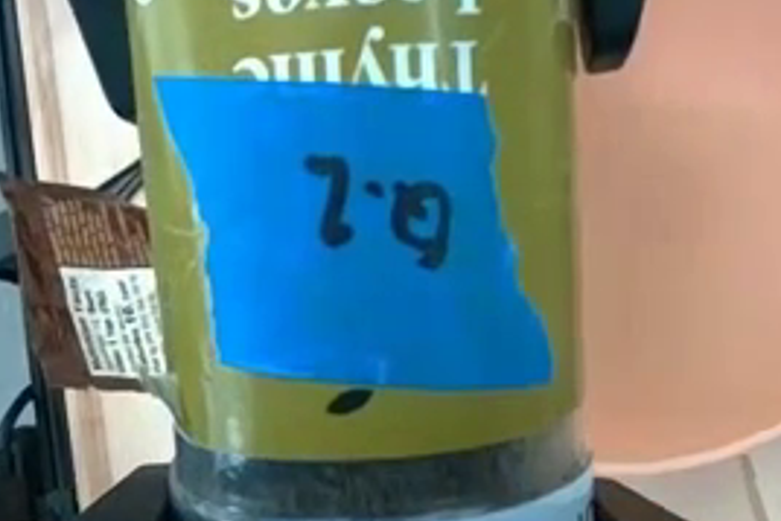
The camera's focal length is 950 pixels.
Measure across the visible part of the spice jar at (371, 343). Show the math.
True span ~ 3.5 cm
Edges: (169, 349), (574, 338)
Span in pixels = sqrt((574 - 169)**2 + (349 - 338)**2) = 405 px
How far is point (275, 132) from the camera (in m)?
0.074
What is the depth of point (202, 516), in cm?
8.5
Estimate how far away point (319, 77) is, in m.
0.072
